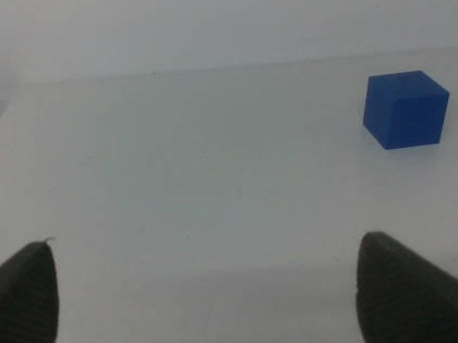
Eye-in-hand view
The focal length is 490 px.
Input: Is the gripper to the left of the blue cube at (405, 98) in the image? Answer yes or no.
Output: yes
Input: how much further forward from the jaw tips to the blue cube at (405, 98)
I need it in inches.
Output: Looks like 12in.
